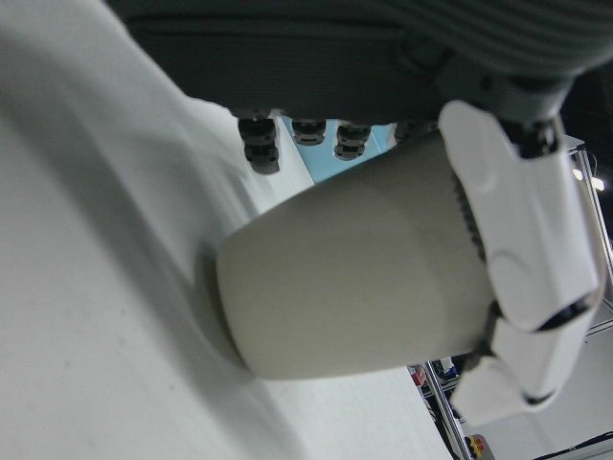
Q1. As seen in the photo, which lies farther from the camera: the spot at pixel (357, 103) or the spot at pixel (399, 333)?
A1. The spot at pixel (399, 333)

Q2. Roughly how far is the spot at pixel (323, 35) from the spot at pixel (435, 252) in the actual scene? A rough figure will do. Spell it out.
A2. Fifty-six millimetres

Q3. Say whether the spot at pixel (323, 35) sits closer to the lens than the spot at pixel (258, 371) does.
A3. Yes

Q4. How much more remote from the camera is the spot at pixel (256, 259) than the spot at pixel (388, 240)? A rough figure will do. Spell it out.
A4. Twenty-one millimetres

Q5. distance from camera to the spot at pixel (435, 252)? A rough figure will do. Spell it out.
A5. One hundred six millimetres

